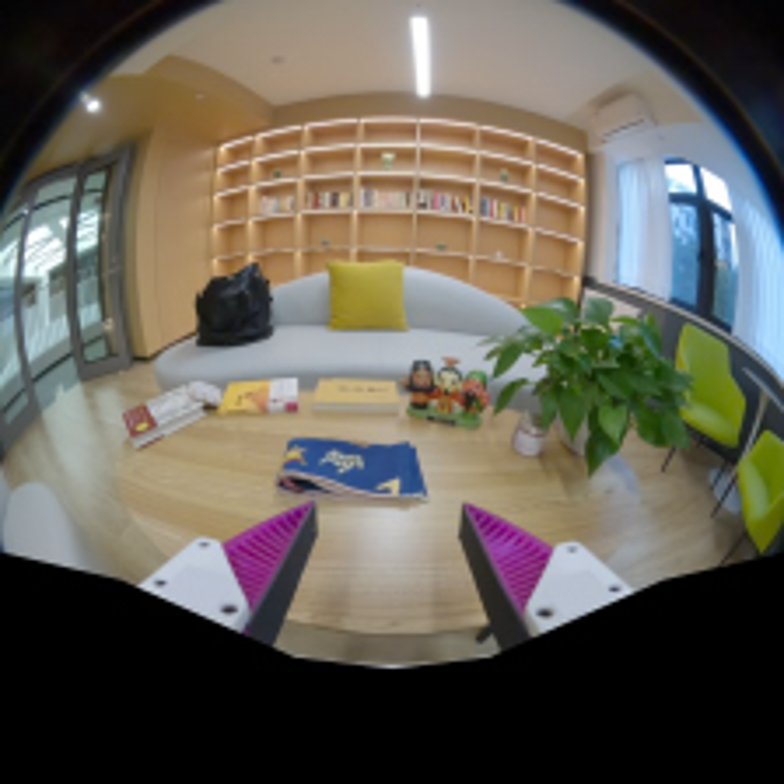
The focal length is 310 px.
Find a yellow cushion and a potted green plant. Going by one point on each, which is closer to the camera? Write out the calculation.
Yellow cushion: pixel (362, 295), depth ~ 150.3 cm
Potted green plant: pixel (607, 376), depth ~ 41.1 cm
Compare the depths: 41.1 < 150.3
Answer: potted green plant
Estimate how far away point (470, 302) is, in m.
1.617
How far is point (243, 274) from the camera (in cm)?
123.0
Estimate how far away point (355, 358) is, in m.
1.173
